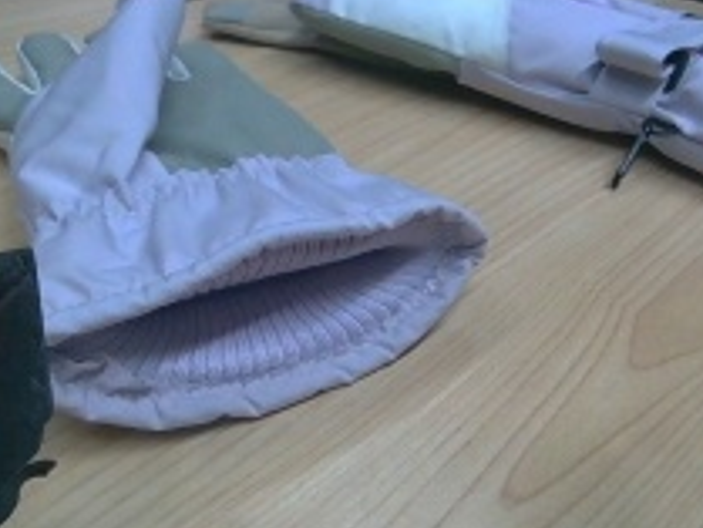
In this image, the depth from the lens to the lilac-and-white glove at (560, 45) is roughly 0.294 metres.
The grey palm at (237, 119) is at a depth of 0.268 metres.
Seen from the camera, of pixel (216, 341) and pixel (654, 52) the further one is pixel (654, 52).
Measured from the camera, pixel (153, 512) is 0.151 metres away.
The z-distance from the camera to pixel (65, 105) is 0.224 metres.
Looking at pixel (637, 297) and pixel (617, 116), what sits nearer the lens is pixel (637, 297).
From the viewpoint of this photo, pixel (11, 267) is 0.080 metres away.
